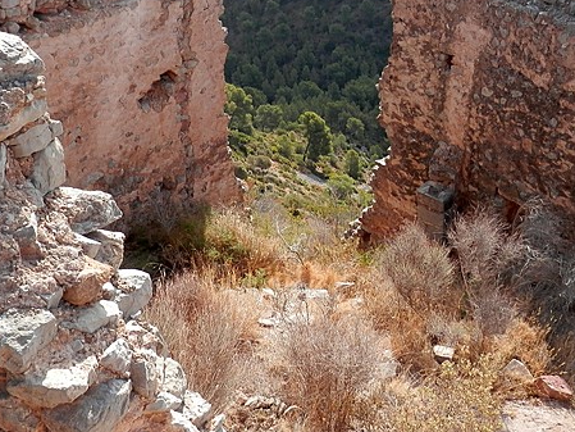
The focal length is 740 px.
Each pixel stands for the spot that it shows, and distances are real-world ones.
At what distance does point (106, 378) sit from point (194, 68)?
15.6ft

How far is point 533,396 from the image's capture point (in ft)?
15.6

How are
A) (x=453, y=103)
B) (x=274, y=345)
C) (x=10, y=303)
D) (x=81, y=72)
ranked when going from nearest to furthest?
(x=10, y=303) → (x=274, y=345) → (x=81, y=72) → (x=453, y=103)

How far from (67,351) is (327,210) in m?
9.20

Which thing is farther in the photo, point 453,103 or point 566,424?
point 453,103

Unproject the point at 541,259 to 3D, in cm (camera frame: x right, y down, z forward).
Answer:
(197, 34, 575)

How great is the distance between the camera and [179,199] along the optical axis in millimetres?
7174

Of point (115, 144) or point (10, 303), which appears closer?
point (10, 303)

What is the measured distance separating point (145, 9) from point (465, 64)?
289 centimetres

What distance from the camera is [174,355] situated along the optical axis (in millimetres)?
4104

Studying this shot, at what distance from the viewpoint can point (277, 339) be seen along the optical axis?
194 inches

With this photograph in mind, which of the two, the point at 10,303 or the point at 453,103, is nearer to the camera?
the point at 10,303

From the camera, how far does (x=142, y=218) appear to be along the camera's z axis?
6.78 m

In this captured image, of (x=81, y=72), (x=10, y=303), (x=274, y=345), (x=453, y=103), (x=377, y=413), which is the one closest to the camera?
(x=10, y=303)

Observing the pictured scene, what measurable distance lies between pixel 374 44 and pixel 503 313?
18.4m

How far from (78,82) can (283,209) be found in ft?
13.7

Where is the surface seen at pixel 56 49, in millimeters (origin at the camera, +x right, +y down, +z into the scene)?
(-1710, -1238, 5510)

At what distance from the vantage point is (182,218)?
6.80 meters

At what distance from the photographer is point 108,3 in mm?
5873

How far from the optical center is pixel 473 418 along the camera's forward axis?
398 centimetres

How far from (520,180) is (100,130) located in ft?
11.9

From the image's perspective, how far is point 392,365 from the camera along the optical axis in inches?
190

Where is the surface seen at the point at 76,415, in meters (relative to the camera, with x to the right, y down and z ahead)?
(-0.63, 0.60, 2.31)
